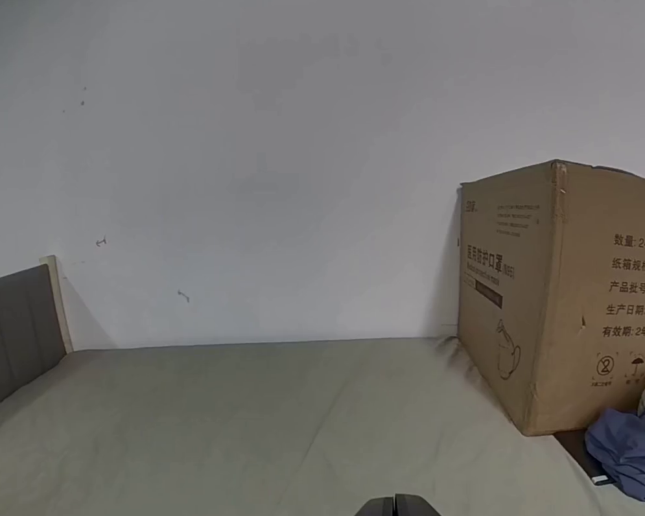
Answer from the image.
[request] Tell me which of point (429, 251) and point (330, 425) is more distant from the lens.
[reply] point (429, 251)
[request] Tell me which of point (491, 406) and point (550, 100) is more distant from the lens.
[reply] point (550, 100)
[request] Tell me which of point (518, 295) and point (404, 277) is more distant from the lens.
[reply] point (404, 277)
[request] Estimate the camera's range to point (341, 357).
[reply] 100.2 centimetres
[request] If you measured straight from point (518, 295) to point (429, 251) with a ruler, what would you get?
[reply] 50.4 centimetres
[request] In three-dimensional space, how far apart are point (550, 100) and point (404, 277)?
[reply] 79.2 centimetres
